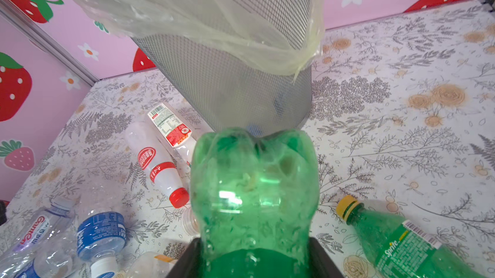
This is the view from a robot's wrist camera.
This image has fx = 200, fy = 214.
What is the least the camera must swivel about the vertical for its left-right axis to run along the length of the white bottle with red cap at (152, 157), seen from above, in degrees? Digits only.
52
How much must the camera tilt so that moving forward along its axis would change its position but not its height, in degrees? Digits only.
51
